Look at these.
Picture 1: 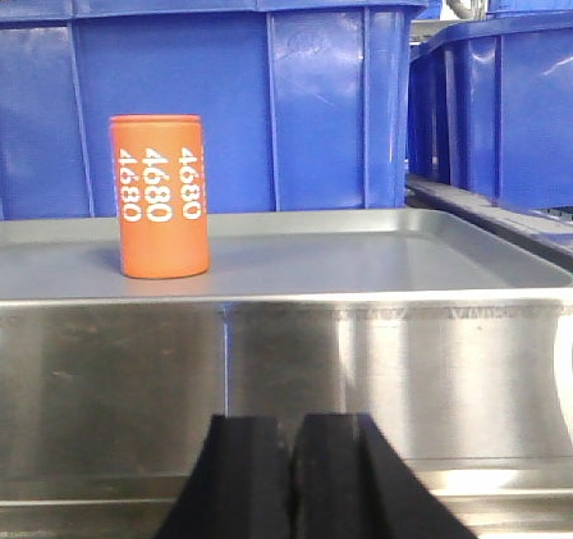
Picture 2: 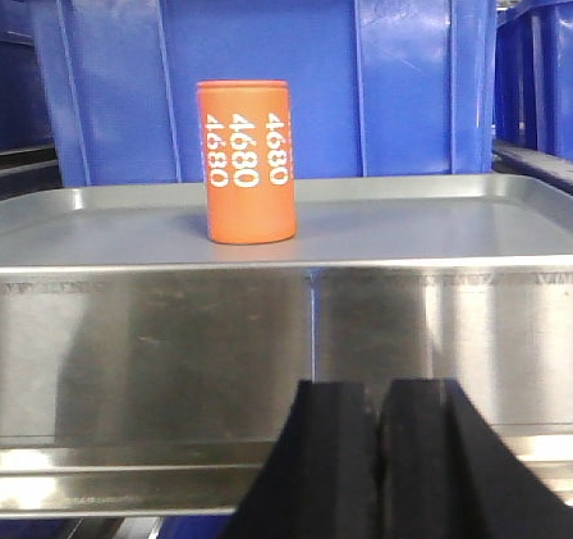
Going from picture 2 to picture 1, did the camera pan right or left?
right
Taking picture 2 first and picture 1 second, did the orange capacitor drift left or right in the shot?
left
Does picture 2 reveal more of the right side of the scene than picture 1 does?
no
